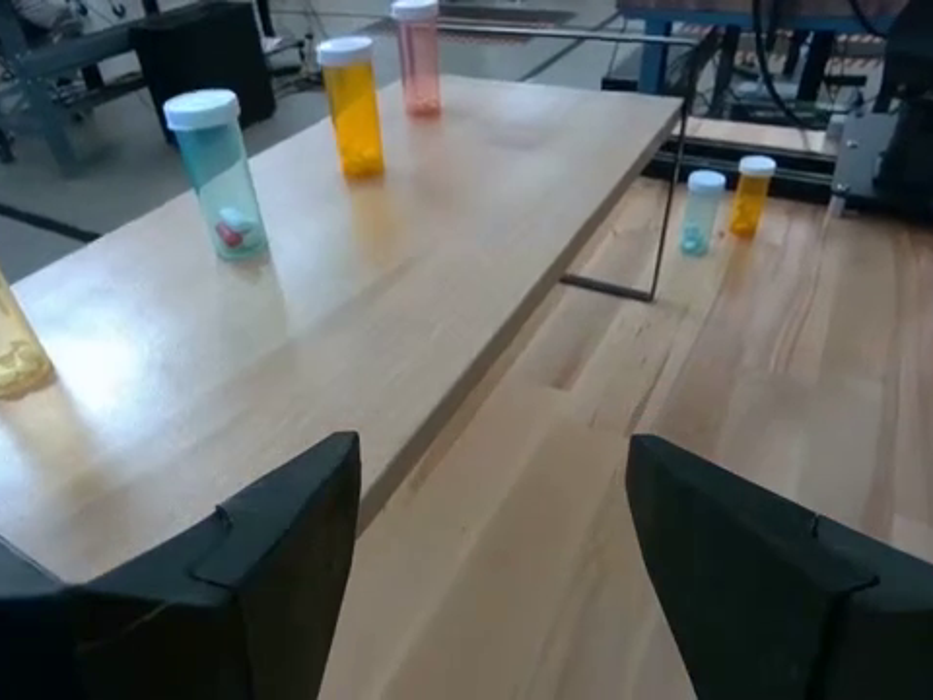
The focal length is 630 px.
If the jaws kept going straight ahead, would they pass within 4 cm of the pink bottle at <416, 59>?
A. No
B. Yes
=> A.
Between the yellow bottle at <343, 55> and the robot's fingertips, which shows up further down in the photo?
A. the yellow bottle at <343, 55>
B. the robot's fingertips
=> B.
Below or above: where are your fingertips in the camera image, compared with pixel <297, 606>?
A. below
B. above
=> B.
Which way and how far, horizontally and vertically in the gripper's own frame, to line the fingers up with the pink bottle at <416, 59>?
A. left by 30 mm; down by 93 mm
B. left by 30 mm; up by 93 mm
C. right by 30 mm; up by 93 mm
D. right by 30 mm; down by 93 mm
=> B.
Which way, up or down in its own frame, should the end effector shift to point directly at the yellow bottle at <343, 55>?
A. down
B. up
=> B.
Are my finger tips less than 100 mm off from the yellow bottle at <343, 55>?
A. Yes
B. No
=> B.
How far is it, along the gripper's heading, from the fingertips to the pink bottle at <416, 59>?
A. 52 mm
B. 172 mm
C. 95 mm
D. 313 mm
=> D.
